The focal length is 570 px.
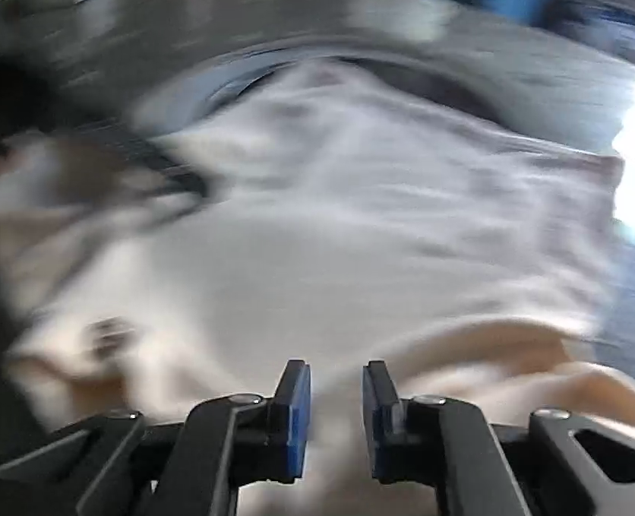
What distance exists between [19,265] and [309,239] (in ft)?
0.50

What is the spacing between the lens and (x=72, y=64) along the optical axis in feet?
1.55

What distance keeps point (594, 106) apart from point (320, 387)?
0.39 meters

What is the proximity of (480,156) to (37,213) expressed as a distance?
28.6 centimetres

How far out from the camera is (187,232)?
292mm

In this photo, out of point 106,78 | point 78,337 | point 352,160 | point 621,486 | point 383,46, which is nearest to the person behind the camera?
point 621,486

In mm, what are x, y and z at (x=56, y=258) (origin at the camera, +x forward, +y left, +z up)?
(265, 132, -1)

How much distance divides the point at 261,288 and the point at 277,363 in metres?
0.04

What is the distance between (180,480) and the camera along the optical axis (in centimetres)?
7.0

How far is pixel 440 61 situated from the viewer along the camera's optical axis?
502 millimetres

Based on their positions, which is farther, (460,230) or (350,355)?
(460,230)

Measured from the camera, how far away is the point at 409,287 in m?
0.27

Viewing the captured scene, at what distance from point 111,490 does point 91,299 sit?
0.602 ft

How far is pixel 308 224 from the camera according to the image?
0.30m

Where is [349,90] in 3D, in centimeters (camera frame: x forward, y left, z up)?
(42.9, -2.4, 13.1)

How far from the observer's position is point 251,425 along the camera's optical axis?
0.10m

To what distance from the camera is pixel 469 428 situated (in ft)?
0.29

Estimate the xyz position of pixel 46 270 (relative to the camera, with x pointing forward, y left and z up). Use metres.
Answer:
(0.259, 0.135, -0.007)

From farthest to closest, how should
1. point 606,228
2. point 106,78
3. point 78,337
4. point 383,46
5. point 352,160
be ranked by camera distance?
point 383,46 → point 106,78 → point 352,160 → point 606,228 → point 78,337

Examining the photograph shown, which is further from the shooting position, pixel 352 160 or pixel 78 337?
pixel 352 160

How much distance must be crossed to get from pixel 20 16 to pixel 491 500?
746mm

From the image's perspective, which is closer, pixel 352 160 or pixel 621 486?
pixel 621 486

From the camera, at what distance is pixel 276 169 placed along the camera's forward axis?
0.35 metres
